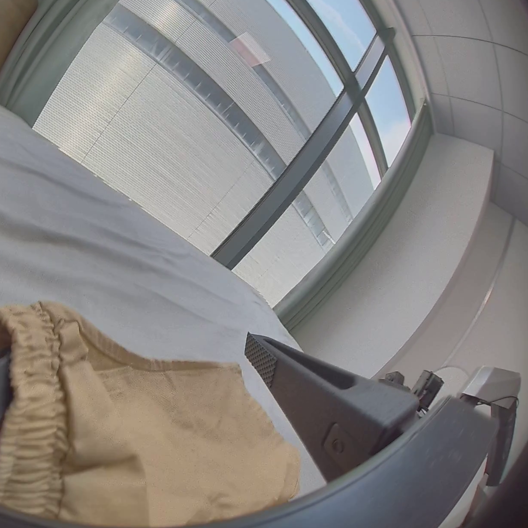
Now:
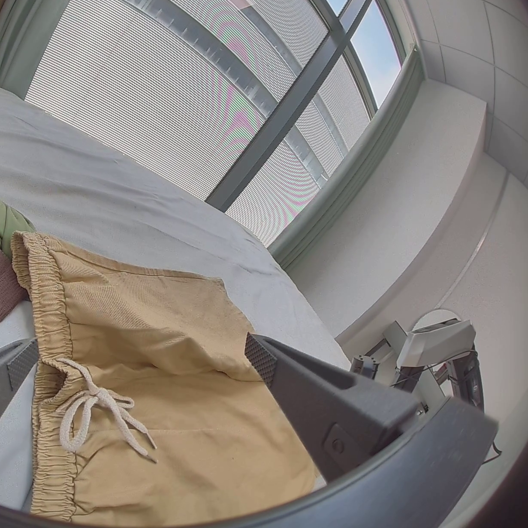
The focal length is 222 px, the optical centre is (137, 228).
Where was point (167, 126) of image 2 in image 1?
[177, 177]
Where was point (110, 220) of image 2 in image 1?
[106, 286]
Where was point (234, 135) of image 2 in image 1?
[244, 192]
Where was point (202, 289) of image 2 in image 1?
[218, 382]
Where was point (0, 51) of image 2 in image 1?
[14, 74]
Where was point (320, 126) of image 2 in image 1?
[326, 189]
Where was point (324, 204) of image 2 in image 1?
[331, 266]
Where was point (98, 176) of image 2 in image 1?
[98, 224]
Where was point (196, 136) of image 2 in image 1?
[206, 190]
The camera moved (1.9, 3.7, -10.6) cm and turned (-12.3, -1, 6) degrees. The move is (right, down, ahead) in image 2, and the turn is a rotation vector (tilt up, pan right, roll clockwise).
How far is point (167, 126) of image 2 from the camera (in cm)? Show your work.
Match in image 1: (177, 177)
Lens distortion: too large to triangulate
Depth ≈ 119.2 cm
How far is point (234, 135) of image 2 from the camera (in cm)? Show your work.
Match in image 1: (244, 192)
Lens distortion: too large to triangulate
Depth ≈ 130.2 cm
